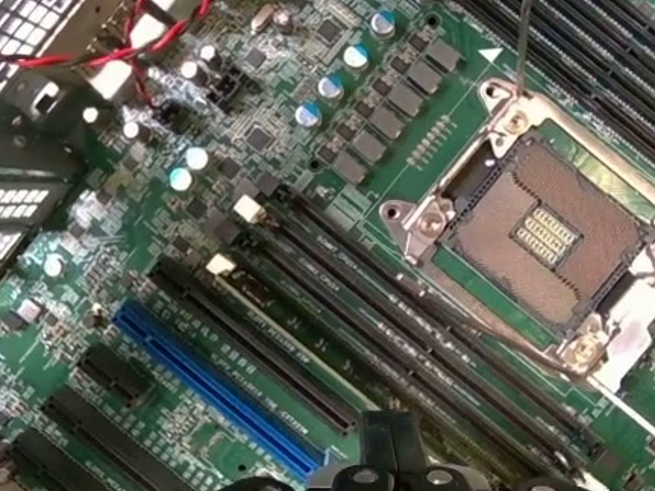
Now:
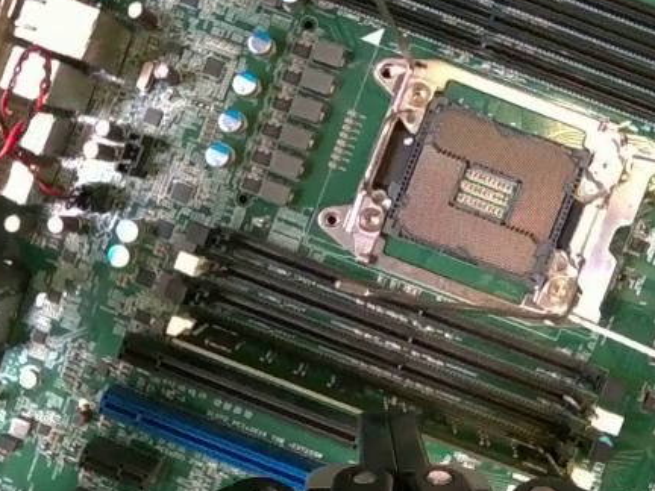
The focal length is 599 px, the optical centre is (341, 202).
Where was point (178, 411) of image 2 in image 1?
[185, 345]
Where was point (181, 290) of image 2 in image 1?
[232, 231]
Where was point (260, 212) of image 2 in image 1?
[326, 183]
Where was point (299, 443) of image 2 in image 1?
[290, 412]
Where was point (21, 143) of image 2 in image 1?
[126, 41]
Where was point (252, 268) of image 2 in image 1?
[302, 233]
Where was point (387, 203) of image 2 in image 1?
[451, 214]
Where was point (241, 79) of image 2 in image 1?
[355, 51]
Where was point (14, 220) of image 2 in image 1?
[93, 112]
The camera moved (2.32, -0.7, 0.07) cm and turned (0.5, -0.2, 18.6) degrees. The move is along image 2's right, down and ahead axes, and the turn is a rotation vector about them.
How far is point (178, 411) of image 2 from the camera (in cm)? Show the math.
Same point in image 1: (185, 345)
Lens distortion: small
With the camera's turn undone = (185, 345) rotated by (-0.5, 0.2, -18.6) degrees = (241, 392)
Shift in x = 241 - 178 = 63 px
Pixels from centre = 241 - 341 = -100 px
Depth = (focal length * move right - pixels from centre * move ahead) / shift = (599 * 2.32 - (-100) * 0.07) / 63 = (1389.68 - (-7)) / 63 = 1396.68 / 63 = 22.2 cm
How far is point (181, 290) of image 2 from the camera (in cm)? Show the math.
Same point in image 1: (232, 231)
Lens distortion: small
With the camera's turn undone = (232, 231) rotated by (-0.5, 0.2, -18.6) degrees = (250, 269)
Shift in x = 250 - 181 = 69 px
Pixels from centre = 250 - 341 = -91 px
Depth = (focal length * move right - pixels from centre * move ahead) / shift = (599 * 2.32 - (-91) * 0.07) / 69 = (1389.68 - (-6.37)) / 69 = 1396.05 / 69 = 20.2 cm
